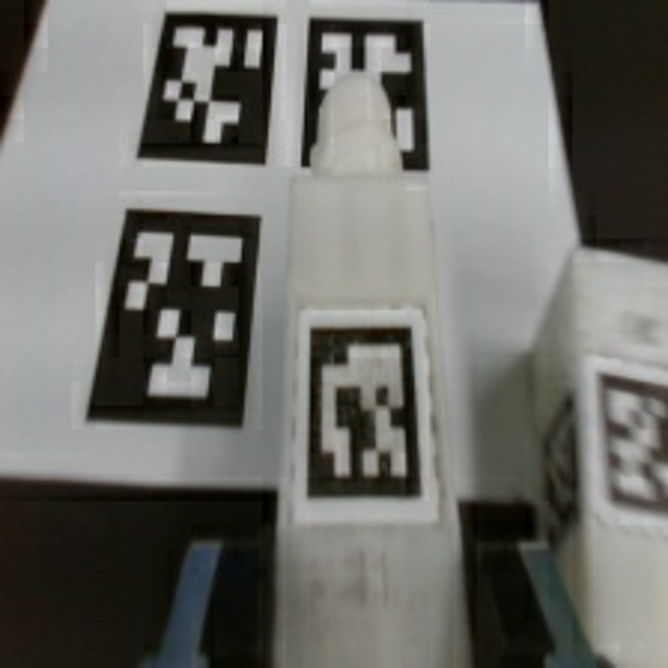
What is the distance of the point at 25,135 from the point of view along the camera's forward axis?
180 mm

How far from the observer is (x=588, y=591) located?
0.330ft

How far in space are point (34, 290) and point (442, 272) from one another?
0.138 metres

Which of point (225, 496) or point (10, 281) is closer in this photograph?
point (225, 496)

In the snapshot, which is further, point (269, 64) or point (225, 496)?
point (269, 64)

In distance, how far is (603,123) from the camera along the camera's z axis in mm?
183

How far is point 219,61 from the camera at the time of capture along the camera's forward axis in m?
0.193

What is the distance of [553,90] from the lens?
0.188m

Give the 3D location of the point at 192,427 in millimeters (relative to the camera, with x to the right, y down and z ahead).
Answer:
(-44, 17, 143)

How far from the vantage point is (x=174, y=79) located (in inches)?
7.46

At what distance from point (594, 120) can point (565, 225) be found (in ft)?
0.115

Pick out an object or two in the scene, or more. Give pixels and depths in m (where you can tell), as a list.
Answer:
- marker board (76, 284): 0.159 m
- leg (365, 329)

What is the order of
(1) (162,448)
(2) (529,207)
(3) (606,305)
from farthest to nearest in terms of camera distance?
(2) (529,207)
(1) (162,448)
(3) (606,305)

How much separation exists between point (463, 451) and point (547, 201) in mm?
67

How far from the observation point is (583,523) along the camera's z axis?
10.6cm

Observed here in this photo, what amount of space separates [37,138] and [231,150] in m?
0.074

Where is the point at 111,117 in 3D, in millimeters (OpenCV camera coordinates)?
(-88, -46, 183)

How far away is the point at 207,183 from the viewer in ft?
0.566
